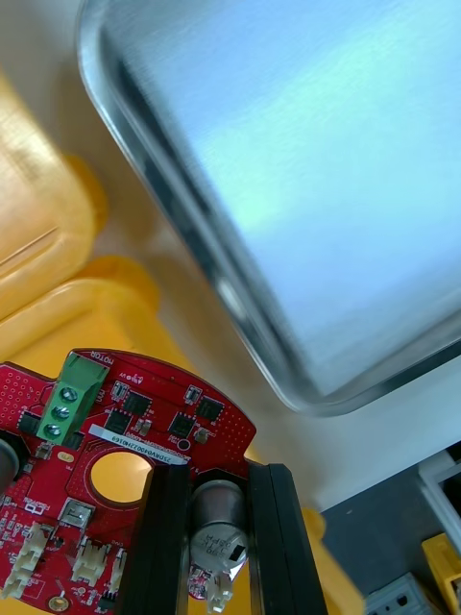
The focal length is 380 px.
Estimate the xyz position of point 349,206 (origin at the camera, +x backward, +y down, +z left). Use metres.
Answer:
(-0.218, -0.053, -0.074)

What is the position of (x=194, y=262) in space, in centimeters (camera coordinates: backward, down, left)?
(-22.5, -2.1, 1.6)

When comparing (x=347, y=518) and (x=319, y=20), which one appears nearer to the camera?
(x=319, y=20)

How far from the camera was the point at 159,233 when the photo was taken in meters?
0.22

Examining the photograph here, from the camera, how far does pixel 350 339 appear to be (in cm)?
24.7

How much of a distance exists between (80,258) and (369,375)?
0.19 metres

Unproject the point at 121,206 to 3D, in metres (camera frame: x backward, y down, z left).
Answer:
(-0.209, -0.051, 0.055)

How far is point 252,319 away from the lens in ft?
0.77

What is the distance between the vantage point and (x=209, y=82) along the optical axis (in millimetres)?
189

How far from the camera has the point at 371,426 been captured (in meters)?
0.28

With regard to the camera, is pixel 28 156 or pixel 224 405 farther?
pixel 28 156

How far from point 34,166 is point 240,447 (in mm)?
121

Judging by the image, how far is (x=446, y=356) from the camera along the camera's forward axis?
231mm

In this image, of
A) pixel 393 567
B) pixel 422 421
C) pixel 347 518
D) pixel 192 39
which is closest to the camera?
pixel 192 39

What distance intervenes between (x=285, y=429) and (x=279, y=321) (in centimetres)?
8.9

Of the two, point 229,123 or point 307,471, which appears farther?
point 307,471

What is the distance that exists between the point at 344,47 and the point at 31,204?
7.22 inches

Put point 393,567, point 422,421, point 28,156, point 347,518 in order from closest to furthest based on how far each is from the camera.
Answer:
1. point 28,156
2. point 422,421
3. point 347,518
4. point 393,567

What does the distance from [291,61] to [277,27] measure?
17 millimetres

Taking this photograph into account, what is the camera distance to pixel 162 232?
217 mm

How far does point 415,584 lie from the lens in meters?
1.65

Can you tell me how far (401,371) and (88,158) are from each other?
0.725 ft

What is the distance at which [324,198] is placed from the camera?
21.5cm
